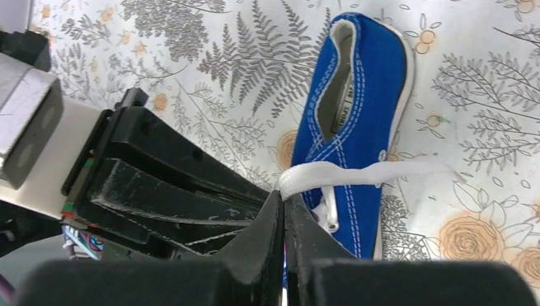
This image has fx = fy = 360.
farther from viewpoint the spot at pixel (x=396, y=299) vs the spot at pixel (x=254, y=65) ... the spot at pixel (x=254, y=65)
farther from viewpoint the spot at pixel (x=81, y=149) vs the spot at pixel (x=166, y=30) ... the spot at pixel (x=166, y=30)
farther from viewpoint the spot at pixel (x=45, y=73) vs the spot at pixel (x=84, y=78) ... the spot at pixel (x=84, y=78)
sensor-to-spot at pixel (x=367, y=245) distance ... 238 millimetres
